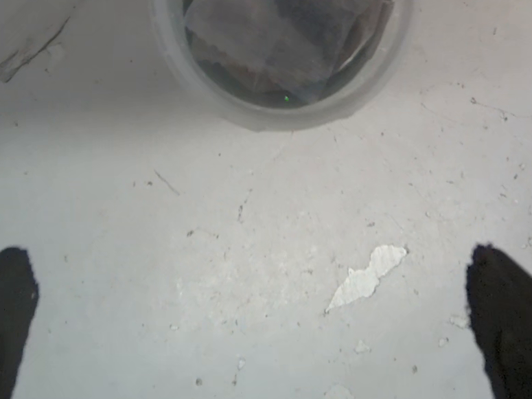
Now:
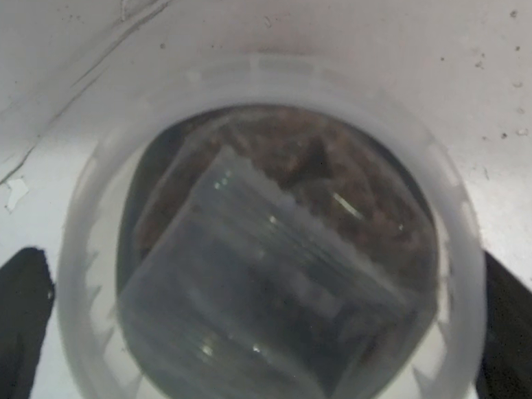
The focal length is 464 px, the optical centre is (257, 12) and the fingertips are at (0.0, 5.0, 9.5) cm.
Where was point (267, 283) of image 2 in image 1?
out of view
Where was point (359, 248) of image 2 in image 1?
out of view
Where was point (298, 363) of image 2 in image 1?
[309, 42]
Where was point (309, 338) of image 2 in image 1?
[315, 24]
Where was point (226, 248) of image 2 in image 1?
out of view
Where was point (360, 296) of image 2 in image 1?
out of view
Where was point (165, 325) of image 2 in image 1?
[220, 29]
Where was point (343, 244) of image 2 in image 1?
out of view
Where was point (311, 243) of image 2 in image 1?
out of view
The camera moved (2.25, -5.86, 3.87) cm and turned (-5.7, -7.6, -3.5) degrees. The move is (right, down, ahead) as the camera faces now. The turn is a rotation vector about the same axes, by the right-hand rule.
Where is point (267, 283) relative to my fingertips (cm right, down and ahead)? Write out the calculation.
In image 1: out of view, so can't triangulate
Depth by eye ≈ 7.8 cm
Right of the camera ≈ 0.2 cm
Down from the camera ≈ 4.3 cm
Offset = (right, down, depth) - fingertips = (0.2, 4.3, 7.8) - (0.0, 5.0, 9.5) = (0.2, -0.7, -1.7) cm
Between the fingers? maybe
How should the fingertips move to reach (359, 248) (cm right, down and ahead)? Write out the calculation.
In image 1: out of view, so can't triangulate
Depth by eye ≈ 7.8 cm
Right of the camera ≈ 1.7 cm
Down from the camera ≈ 3.7 cm
Offset = (right, down, depth) - fingertips = (1.7, 3.7, 7.8) - (0.0, 5.0, 9.5) = (1.7, -1.3, -1.7) cm
Between the fingers? no
